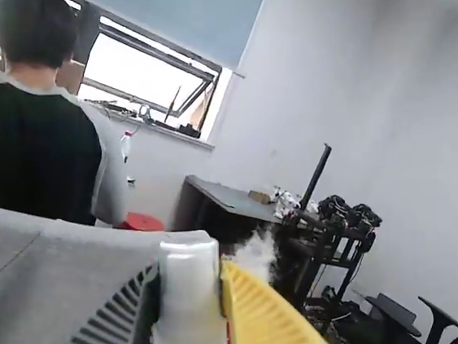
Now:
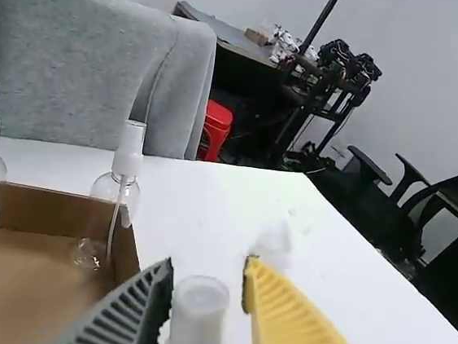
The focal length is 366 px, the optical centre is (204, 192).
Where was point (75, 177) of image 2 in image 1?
out of view
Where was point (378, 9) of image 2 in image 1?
[366, 161]
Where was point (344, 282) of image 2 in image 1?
out of view
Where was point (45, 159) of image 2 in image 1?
out of view
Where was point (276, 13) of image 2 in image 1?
[274, 175]
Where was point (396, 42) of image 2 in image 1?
[390, 188]
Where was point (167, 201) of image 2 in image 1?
out of view
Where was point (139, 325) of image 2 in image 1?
on the gripper
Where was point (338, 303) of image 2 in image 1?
out of view
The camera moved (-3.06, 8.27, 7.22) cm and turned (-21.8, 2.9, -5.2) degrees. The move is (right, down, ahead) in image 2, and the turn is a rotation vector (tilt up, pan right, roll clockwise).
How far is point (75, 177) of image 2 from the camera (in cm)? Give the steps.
In image 1: out of view, so can't triangulate
Estimated depth: about 48.4 cm
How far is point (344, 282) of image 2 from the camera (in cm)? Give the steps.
In image 1: out of view, so can't triangulate
Estimated depth: about 53.2 cm
